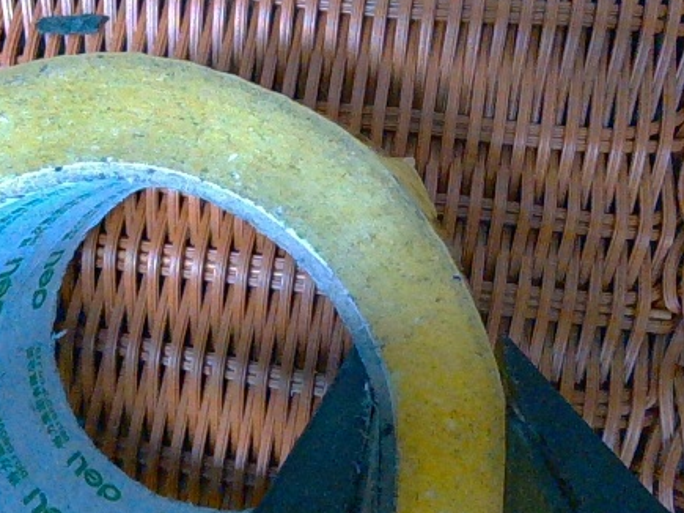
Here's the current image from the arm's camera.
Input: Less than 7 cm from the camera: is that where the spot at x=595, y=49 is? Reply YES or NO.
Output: NO
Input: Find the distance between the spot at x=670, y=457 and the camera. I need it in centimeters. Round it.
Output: 13 cm
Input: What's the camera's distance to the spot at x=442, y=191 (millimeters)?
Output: 139 mm
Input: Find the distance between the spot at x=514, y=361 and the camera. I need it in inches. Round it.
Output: 4 in
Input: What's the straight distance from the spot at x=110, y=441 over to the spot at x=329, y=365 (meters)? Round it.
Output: 0.05 m
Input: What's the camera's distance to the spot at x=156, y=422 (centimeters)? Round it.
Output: 15 cm
